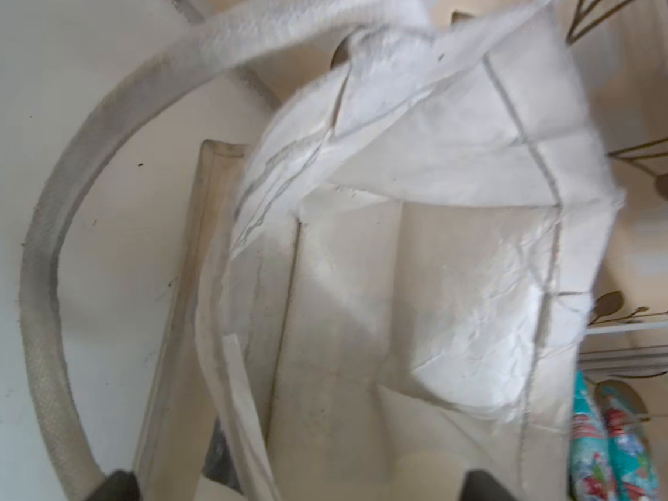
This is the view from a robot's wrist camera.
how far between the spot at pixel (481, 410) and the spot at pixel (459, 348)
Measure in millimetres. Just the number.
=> 45
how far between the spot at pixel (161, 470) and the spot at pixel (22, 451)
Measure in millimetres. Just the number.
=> 89
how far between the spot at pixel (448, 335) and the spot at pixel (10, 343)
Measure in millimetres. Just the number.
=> 292
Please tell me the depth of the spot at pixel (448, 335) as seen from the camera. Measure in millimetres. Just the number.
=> 292
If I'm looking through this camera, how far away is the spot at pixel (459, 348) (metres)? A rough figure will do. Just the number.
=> 0.29
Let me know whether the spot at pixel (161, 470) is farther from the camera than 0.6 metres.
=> no
